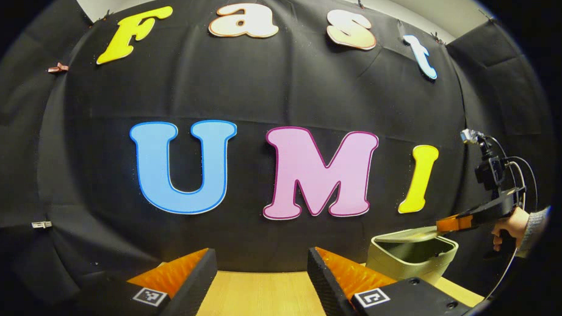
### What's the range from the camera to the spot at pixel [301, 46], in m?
That's 0.523 meters.

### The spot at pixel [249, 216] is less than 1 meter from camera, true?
Yes.

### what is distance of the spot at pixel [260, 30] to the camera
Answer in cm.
Looks like 50.4 centimeters.

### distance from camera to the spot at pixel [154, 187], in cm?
It's roughly 46.7 centimeters from the lens.

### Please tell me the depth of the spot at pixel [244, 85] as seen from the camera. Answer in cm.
It's roughly 49.9 centimeters from the lens.

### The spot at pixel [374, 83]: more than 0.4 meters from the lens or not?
Yes.

